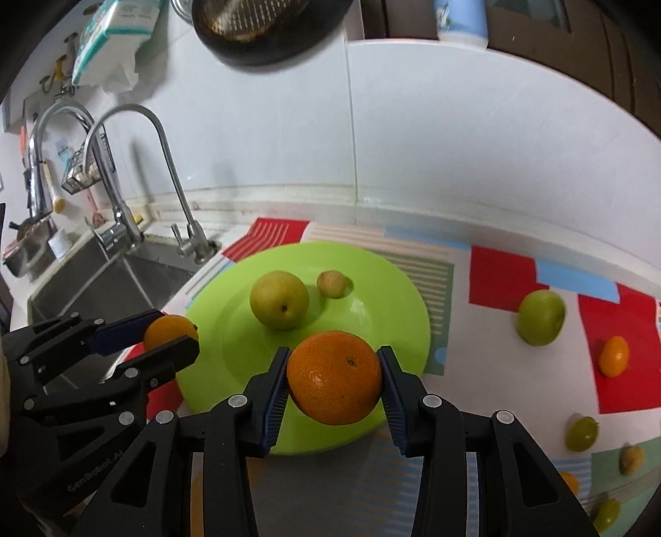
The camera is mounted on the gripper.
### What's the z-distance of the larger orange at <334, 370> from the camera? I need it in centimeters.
Depth: 9.4 centimeters.

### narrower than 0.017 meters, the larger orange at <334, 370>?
no

